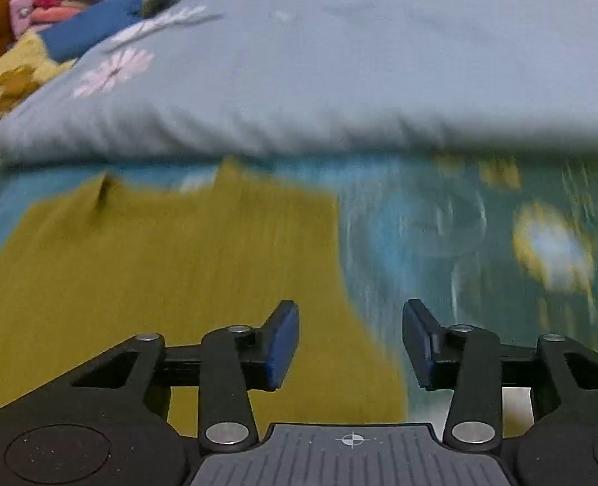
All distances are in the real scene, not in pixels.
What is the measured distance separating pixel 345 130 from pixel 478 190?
0.469 feet

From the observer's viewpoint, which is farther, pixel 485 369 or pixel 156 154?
pixel 156 154

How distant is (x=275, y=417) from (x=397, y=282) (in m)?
0.134

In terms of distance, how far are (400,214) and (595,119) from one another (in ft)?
0.806

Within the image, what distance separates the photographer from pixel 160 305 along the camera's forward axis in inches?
12.09

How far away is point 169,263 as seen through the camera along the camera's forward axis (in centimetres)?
33.8

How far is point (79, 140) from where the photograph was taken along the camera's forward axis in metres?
0.475

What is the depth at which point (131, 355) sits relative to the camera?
3.42 inches

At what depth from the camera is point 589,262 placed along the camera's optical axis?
27.5cm

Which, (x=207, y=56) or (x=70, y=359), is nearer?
(x=70, y=359)

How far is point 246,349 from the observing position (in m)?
0.097

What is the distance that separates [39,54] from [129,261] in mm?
658

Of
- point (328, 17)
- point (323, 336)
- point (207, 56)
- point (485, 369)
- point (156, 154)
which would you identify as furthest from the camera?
point (328, 17)

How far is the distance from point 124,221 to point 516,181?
38.6 cm

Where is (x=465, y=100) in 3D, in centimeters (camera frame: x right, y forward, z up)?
(17.0, 38.7, 14.6)

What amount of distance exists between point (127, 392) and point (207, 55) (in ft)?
1.972

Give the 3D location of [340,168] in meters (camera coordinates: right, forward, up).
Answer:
(0.040, 0.407, 0.074)

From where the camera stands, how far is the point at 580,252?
283mm

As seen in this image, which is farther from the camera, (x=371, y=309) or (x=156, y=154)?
(x=156, y=154)

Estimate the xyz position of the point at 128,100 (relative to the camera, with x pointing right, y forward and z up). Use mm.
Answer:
(-219, 470, 173)

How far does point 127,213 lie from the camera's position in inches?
15.81

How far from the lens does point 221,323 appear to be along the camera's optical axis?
285mm

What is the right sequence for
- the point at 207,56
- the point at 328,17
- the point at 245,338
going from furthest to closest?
the point at 328,17 → the point at 207,56 → the point at 245,338
